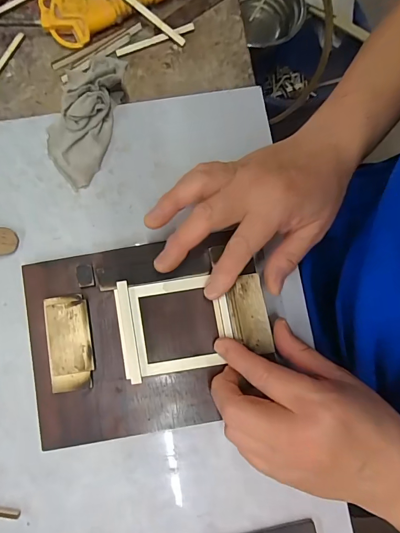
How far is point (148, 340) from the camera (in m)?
0.265
